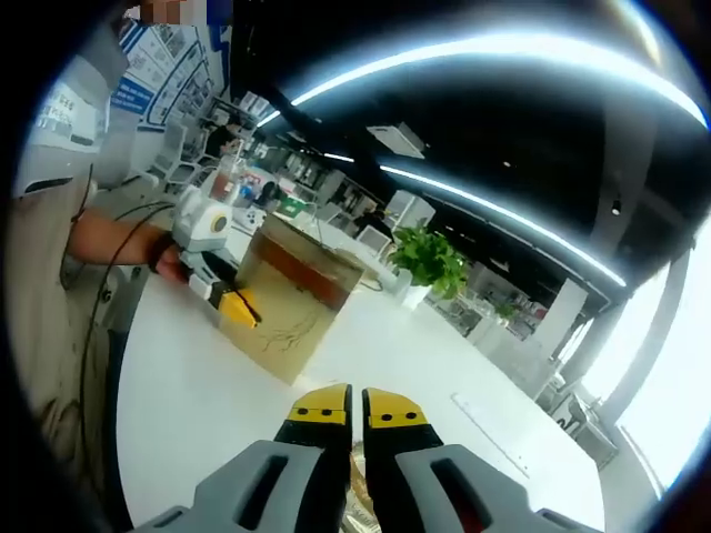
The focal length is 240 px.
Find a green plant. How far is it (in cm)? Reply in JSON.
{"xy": [423, 252], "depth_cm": 85.4}
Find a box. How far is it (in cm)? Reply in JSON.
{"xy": [300, 283], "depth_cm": 23.3}
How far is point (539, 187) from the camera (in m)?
2.555
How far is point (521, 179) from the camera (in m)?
2.721
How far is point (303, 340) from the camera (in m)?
0.245
